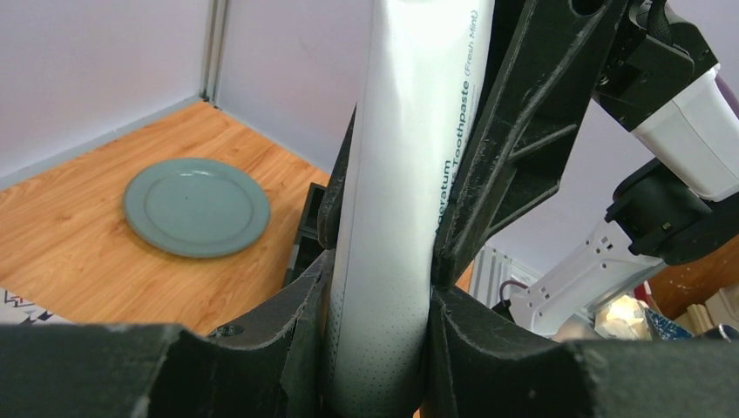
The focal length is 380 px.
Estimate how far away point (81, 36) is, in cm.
54.4
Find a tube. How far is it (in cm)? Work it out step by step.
Position in the image: (430, 38)
Edge pixels: (343, 197), (442, 212)
Size in pixels = sqrt((442 - 343)^2 + (212 - 197)^2) = 100 px
True size ≈ 2.3 cm
Distance = focal length * true size / size in pixels = 380 * 2.3 / 100 = 8.7 cm
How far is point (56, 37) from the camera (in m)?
0.51
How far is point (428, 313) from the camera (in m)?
0.10
